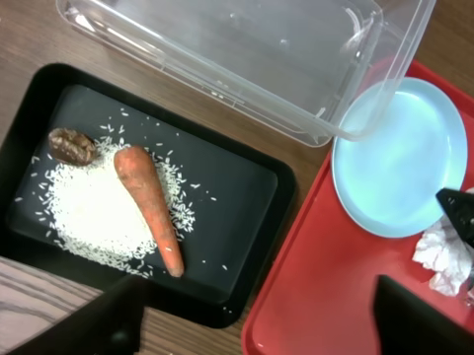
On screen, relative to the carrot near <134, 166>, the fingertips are lower.
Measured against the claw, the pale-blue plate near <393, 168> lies right.
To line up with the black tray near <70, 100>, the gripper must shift left.
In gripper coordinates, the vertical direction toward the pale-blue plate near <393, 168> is down.
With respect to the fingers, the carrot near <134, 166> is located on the left.
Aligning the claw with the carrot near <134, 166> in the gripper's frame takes 12 centimeters left and 5 centimeters down.
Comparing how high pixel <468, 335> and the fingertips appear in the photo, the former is lower.
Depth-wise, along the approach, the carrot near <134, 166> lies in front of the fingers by 21 centimeters.
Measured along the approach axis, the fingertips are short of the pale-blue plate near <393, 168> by 29 centimeters.
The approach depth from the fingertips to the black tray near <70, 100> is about 26 centimeters.
